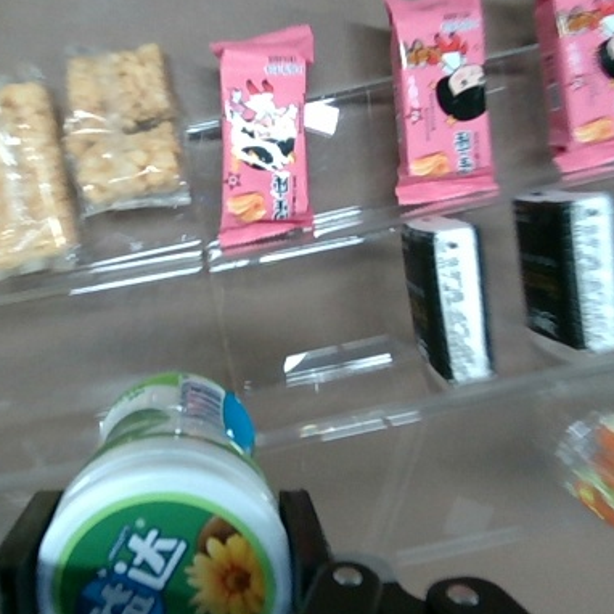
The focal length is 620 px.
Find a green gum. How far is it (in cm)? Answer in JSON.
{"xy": [164, 556], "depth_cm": 12.3}
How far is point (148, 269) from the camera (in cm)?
42.0
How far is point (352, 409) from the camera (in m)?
0.44
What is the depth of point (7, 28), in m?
0.40
